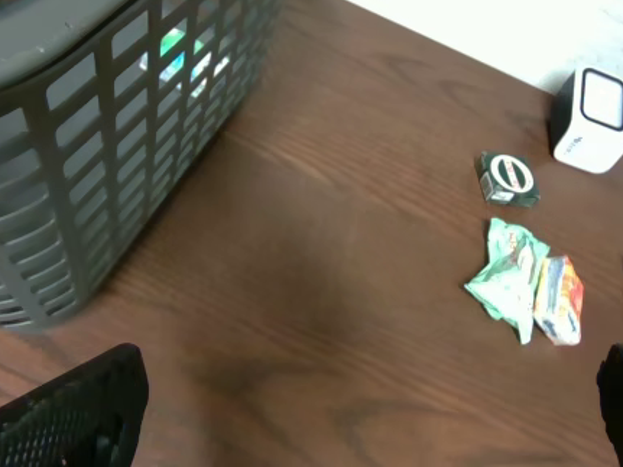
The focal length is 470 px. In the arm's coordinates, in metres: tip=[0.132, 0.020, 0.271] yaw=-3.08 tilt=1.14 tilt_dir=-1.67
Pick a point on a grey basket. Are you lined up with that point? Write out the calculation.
Grey basket: pixel (71, 100)
Going straight down, the gripper lands: below the picture
Offset right in the picture ≈ -0.101 m
Offset up in the picture ≈ 0.109 m
Picture right, in the arm's axes = (cos(yaw), sin(yaw)) = (cos(-3.08), sin(-3.08)) = (-0.998, -0.062)
Picture up, in the arm's axes = (-sin(yaw), cos(yaw)) = (0.062, -0.998)
Move = offset right × picture right + offset up × picture up = -0.101 × (-0.998, -0.062) + 0.109 × (0.062, -0.998) = (0.108, -0.103) m
Target = tip + move = (0.132, 0.020) + (0.108, -0.103) = (0.240, -0.083) m
Distance to move = √(0.108² + (-0.103)²) = 0.149 m
Lined up (within 0.02 m)? 0.149 ≥ 0.02, so no
